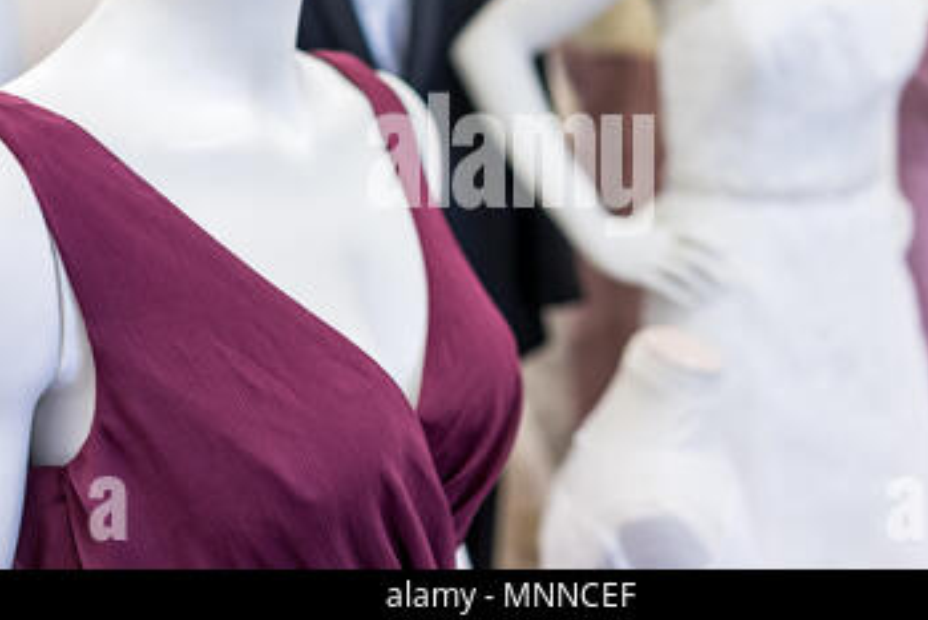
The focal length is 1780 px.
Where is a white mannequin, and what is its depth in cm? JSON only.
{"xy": [658, 482], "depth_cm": 200.5}
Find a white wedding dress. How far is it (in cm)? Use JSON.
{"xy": [777, 296], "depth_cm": 220.6}
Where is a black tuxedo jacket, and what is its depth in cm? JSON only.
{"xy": [434, 27], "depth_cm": 215.5}
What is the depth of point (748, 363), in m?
2.20
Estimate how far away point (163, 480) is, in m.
1.40
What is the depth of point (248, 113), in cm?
150.8
